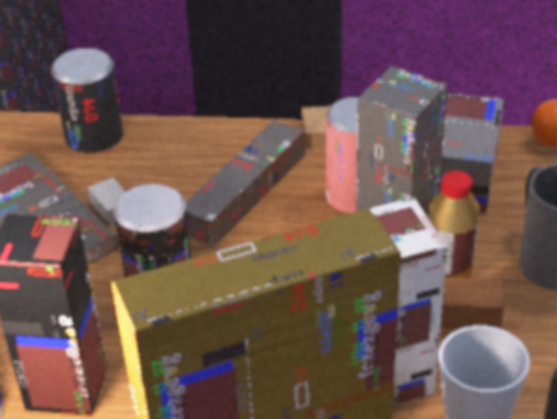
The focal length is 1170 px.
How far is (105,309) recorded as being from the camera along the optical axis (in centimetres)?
125.0

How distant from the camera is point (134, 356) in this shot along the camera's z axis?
0.85 m

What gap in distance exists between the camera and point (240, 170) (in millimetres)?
1364

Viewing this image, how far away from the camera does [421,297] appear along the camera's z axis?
3.441 ft

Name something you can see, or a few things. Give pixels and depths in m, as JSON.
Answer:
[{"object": "box", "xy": [400, 139], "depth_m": 1.165}, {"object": "block", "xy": [105, 198], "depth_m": 1.356}, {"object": "can", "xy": [150, 228], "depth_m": 1.183}]

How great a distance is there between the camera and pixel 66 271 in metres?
1.03

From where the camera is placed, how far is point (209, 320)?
0.83m

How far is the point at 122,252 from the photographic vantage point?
1224mm

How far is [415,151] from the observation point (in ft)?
3.83
